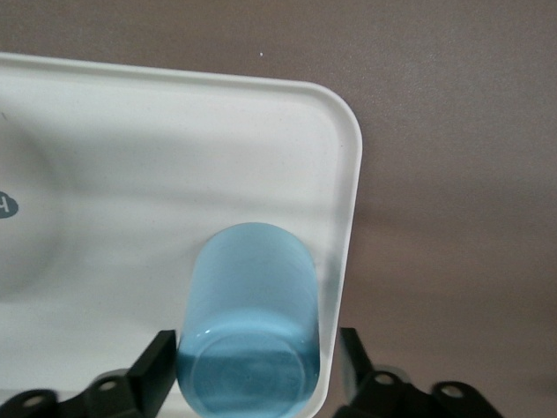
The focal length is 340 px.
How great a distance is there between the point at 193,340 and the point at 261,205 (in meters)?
0.089

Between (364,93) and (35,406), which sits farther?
(364,93)

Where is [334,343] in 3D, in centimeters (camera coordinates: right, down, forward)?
(3.7, 8.8, 22.1)

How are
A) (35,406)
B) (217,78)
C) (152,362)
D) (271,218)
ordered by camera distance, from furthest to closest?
(271,218) > (217,78) > (152,362) > (35,406)

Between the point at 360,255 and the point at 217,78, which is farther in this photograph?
the point at 360,255

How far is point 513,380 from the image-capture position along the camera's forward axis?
240 mm

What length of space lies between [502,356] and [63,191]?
0.986 feet

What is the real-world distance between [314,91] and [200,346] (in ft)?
0.443

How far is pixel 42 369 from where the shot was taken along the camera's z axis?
0.703 feet

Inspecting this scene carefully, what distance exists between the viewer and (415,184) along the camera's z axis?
200 mm

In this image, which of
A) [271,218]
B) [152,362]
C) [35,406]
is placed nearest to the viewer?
[35,406]

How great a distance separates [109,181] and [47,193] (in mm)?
35

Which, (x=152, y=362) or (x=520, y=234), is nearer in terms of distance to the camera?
(x=152, y=362)

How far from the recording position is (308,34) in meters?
0.176

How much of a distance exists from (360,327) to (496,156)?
0.134 meters

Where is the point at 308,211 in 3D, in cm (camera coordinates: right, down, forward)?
(1.7, 0.1, 19.8)

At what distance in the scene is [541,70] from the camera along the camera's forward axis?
0.614 ft

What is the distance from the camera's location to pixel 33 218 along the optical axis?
0.625 feet

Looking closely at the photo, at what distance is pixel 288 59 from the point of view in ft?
0.585

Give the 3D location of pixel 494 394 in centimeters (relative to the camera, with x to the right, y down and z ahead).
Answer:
(15.6, 13.4, 24.2)

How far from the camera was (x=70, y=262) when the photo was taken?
0.198 meters

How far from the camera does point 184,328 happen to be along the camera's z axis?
0.135 meters

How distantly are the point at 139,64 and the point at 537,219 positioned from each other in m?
0.248
